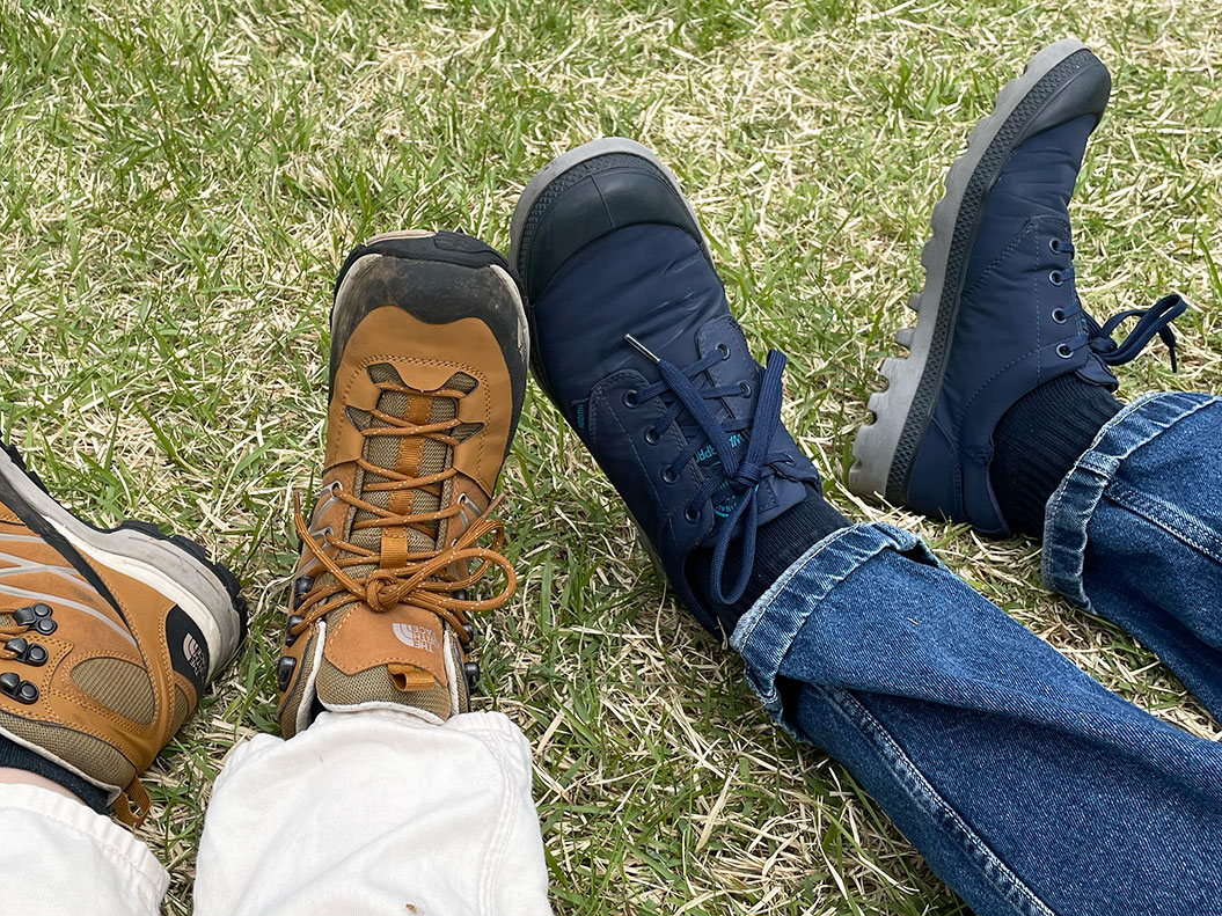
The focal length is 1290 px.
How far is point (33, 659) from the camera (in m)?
0.615
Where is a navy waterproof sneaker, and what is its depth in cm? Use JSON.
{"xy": [661, 374], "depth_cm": 72.0}
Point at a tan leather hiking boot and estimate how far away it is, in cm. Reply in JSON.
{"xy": [408, 481], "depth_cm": 68.2}
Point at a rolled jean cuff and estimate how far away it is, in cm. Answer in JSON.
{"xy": [804, 601], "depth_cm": 61.5}
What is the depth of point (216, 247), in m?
0.839
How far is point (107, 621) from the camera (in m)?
0.648
